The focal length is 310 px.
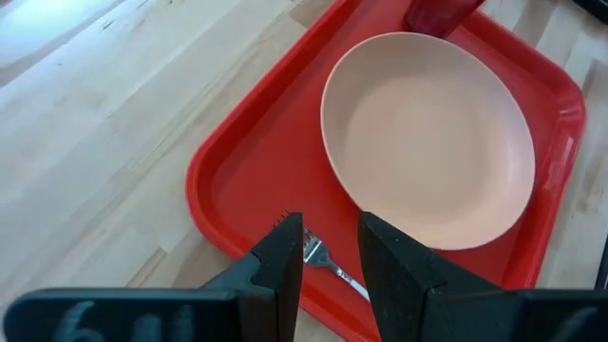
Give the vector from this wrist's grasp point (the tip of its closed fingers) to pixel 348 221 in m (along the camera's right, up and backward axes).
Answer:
(0.033, -0.030, -0.208)

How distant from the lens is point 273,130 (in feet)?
1.08

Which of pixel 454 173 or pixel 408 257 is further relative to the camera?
pixel 454 173

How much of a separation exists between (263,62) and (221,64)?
0.155 feet

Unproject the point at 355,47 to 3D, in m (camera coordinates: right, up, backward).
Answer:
(0.055, 0.140, -0.339)

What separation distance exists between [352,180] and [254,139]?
111 mm

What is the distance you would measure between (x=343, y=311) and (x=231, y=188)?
0.519 ft

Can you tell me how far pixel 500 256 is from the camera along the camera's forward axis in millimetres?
344

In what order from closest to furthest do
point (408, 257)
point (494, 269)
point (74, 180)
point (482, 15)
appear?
point (408, 257) → point (74, 180) → point (494, 269) → point (482, 15)

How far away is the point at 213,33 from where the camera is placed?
0.35 m

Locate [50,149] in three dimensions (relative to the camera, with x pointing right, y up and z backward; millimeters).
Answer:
(-235, 22, -280)

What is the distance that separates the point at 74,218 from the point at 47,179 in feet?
0.15

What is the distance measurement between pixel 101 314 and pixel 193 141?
29.4 cm

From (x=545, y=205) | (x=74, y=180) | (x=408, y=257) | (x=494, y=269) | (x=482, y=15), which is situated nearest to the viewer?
(x=408, y=257)

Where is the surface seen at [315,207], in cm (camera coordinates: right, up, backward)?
(1.0, -3.4, -31.5)

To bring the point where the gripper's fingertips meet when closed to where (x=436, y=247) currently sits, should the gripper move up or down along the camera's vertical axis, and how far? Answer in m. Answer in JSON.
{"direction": "down", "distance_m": 0.050}

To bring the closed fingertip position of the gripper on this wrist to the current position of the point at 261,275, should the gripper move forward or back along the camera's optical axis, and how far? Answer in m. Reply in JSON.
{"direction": "back", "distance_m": 0.047}

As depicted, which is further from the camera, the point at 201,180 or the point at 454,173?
the point at 454,173

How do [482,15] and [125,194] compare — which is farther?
[482,15]

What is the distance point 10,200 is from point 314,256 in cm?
27.1

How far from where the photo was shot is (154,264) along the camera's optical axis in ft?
0.89

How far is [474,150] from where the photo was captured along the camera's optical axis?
1.217 ft

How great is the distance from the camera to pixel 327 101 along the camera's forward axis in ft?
1.04

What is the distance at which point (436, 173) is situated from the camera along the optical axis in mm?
351

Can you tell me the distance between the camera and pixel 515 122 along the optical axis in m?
0.36

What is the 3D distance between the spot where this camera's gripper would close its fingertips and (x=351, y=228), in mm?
213

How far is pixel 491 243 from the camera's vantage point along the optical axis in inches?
13.62
